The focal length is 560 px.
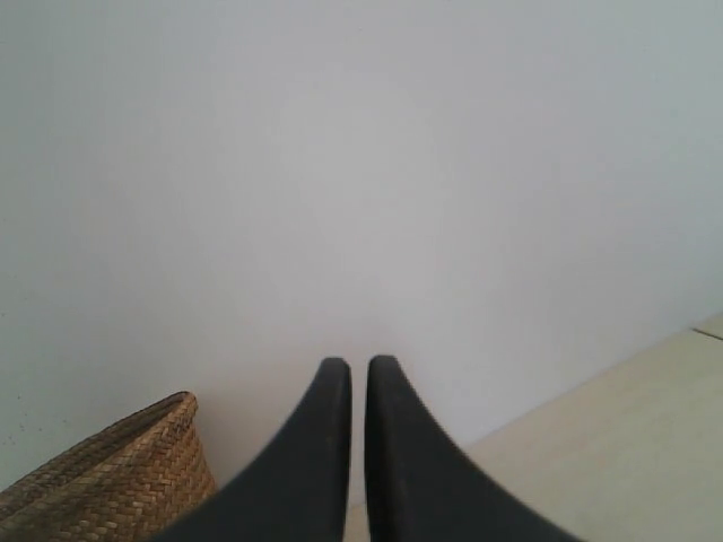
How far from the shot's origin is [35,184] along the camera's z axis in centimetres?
58.8

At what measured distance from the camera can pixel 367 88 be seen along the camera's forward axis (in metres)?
0.62

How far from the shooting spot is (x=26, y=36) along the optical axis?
560mm

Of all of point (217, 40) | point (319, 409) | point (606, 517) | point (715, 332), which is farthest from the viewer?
point (715, 332)

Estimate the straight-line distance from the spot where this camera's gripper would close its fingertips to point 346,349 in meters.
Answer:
0.57

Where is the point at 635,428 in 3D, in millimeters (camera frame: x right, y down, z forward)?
(289, 189, 587)

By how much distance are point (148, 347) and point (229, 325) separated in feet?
0.30

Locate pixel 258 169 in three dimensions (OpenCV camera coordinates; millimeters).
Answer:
(-112, -86, 616)

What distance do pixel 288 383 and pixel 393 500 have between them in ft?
2.06

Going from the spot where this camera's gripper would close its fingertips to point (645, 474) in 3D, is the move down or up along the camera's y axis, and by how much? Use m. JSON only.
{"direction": "down", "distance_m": 0.176}

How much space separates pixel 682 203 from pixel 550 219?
173 mm

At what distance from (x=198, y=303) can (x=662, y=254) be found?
579 millimetres

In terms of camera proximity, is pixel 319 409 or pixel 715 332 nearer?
pixel 319 409

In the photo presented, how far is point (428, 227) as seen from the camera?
0.67m

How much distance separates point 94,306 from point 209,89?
0.886ft

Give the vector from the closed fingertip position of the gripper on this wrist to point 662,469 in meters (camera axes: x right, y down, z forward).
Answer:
(0.275, 0.169, 0.388)

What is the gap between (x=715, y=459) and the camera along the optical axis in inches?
19.04

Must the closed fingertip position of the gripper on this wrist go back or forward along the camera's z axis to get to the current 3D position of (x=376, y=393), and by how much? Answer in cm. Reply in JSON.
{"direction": "back", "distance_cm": 2.0}

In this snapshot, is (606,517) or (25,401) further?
(25,401)

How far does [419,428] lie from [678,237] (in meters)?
0.74

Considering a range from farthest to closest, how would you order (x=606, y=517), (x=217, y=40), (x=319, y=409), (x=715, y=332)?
(x=715, y=332), (x=217, y=40), (x=606, y=517), (x=319, y=409)

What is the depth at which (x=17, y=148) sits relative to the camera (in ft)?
1.90

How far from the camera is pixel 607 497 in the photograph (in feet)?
1.67

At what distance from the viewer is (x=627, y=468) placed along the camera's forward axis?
21.04 inches

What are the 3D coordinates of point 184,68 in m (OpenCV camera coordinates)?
(-0.182, -0.187, 0.586)

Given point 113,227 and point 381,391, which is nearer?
point 381,391

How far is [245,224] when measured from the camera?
2.051ft
